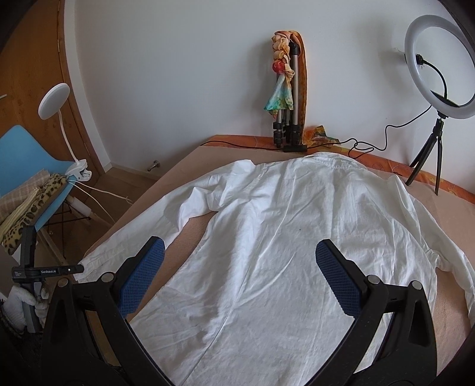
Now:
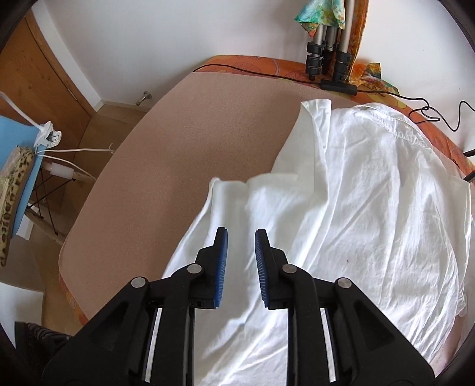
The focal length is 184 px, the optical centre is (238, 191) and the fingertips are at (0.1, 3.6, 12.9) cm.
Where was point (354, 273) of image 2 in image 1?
[305, 234]
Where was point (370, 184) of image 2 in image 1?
[311, 193]
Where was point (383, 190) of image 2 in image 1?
[320, 195]
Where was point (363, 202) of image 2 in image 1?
[307, 202]
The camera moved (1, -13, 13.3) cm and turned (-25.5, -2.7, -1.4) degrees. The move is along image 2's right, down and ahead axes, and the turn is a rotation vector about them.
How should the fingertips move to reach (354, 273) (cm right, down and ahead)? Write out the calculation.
In image 1: (305, 234)
Lens distortion: too large to triangulate
Depth: about 14.0 cm
Right of the camera: about 11.3 cm
Down from the camera: about 8.0 cm
Offset = (right, down, depth) - fingertips = (11.3, 8.0, 14.0) - (0.1, 3.6, 12.9) = (11.2, 4.4, 1.1) cm
Would the fingertips close on that exact spot? no
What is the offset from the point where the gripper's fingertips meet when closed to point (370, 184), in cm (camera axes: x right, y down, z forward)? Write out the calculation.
In image 1: (311, 193)
Lens distortion: large, but it mostly cancels out here
Corrected for the turn = (311, 193) rotated by (25.5, 2.7, 1.4) degrees = (330, 107)
Disparity in y = 107 - 184 = -77 px
Pixels from centre = 107 - 191 = -84 px
Depth = (focal length * move down - pixels from centre * move ahead) / disparity = (184 * (-13) - (-84) * 13.3) / (-77) = (-2392 - (-1117.2)) / (-77) = -1274.8 / (-77) = 16.6 cm
Right of the camera: about 14.7 cm
Down from the camera: about -0.8 cm
Offset = (right, down, depth) - fingertips = (14.7, -0.8, 16.6) - (0.1, 3.6, 12.9) = (14.6, -4.4, 3.7) cm
Would the fingertips close on that exact spot? no
